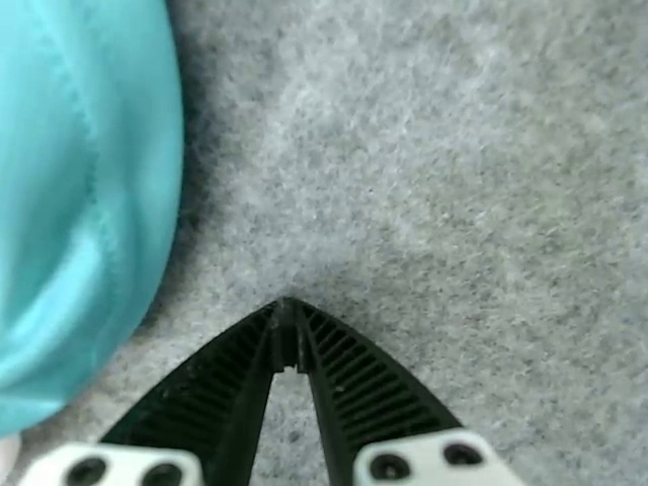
distance camera to the spot at pixel column 308, row 84: 9.4 centimeters
measured depth of the spot at pixel column 347, row 20: 9.1 centimeters
distance camera to the spot at pixel column 269, row 124: 9.7 centimeters
